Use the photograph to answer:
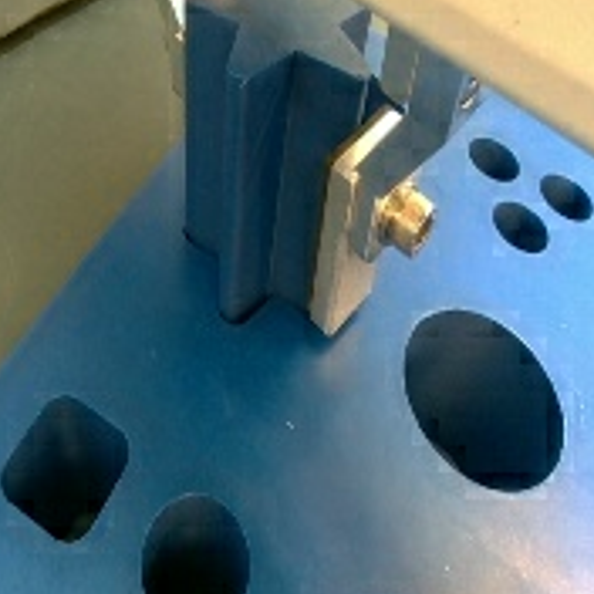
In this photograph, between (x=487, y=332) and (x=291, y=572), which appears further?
(x=487, y=332)

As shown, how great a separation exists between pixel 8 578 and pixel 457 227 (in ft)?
0.470

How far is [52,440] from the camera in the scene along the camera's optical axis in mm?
120

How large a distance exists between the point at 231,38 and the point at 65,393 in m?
0.071

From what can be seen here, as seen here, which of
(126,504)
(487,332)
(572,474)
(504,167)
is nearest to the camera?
(126,504)

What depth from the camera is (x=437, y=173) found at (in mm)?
187

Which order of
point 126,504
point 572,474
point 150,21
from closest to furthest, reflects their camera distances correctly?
point 126,504, point 572,474, point 150,21

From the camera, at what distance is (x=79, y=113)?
0.815 feet

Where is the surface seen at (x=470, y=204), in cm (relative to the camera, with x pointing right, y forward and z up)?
(5.6, 18.1, 2.2)

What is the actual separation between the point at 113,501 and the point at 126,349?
0.031 m

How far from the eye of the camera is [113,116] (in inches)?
9.91

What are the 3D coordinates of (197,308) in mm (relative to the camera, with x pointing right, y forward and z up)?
(-26, 137, -2)

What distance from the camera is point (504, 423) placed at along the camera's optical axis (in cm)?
16.3

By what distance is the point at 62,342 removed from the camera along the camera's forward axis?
126mm

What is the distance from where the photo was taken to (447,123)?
0.334ft

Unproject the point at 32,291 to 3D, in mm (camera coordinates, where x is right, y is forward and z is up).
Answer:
(-100, 191, 2)

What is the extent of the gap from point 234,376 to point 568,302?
0.103 metres

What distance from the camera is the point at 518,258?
6.71 inches

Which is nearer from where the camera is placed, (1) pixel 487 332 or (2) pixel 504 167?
(1) pixel 487 332

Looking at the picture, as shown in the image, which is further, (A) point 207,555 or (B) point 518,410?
(B) point 518,410

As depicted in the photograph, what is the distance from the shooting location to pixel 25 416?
11.4 cm

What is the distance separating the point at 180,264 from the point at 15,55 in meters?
0.185

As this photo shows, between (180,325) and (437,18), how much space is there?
8.3 centimetres
